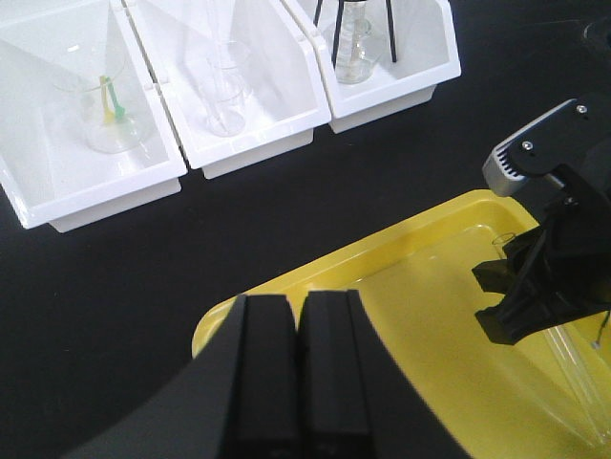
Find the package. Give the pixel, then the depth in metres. This photo doesn't show any package.
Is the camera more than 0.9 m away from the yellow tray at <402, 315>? No.
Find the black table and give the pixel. <115, 286>
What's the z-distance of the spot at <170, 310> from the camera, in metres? 0.435 m.
